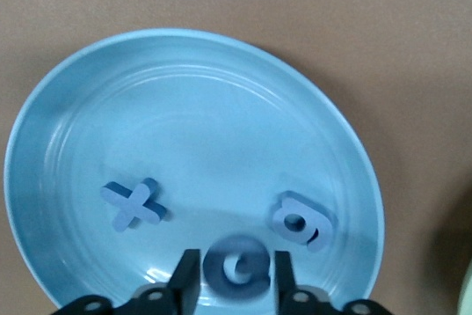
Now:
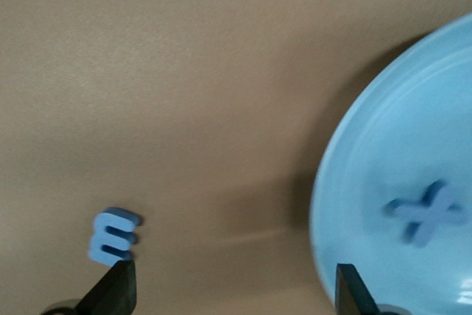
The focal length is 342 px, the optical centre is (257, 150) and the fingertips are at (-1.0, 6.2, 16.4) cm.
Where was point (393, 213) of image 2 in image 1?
[101, 192]
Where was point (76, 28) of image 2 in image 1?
out of view
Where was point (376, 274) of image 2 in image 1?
[93, 243]
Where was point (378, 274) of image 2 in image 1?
[94, 243]
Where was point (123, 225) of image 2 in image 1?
out of view
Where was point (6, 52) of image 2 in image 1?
out of view
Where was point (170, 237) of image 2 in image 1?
out of view
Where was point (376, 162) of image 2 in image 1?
[99, 141]
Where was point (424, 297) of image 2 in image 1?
[123, 273]
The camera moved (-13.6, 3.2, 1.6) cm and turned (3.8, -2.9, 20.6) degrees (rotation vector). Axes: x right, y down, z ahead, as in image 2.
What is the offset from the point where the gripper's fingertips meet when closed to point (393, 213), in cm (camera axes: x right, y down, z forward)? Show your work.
In image 1: (101, 192)
Lens distortion: small
Corrected for the turn = (101, 192) rotated by (-3.8, 2.9, -20.6) degrees = (147, 263)
Parallax in x = 147 - 393 = -246 px
Pixels from centre = 147 - 257 = -110 px
Depth = (focal length * move right - pixels from centre * move ahead) / parallax = (342 * (-13.6) - (-110) * 1.6) / (-246) = (-4651.2 - (-176)) / (-246) = -4475.2 / (-246) = 18.2 cm
Right of the camera = (x - centre x) * depth / focal length = (393 - 257) * 18.2 / 342 = 7.2 cm
Down from the camera = (y - centre y) * depth / focal length = (213 - 150) * 18.2 / 342 = 3.4 cm
From the fingertips = (right, down, depth) - fingertips = (7.2, 3.4, 18.2) - (-1.0, 6.2, 16.4) = (8.2, -2.8, 1.8) cm
Would the fingertips close on that exact spot? no
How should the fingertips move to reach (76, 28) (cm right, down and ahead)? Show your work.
In image 1: out of view, so can't triangulate
Depth by eye ≈ 17.9 cm
Right of the camera ≈ -9.6 cm
Down from the camera ≈ -6.5 cm
From the fingertips = (right, down, depth) - fingertips = (-9.6, -6.5, 17.9) - (-1.0, 6.2, 16.4) = (-8.6, -12.7, 1.5) cm
Would the fingertips close on that exact spot? no
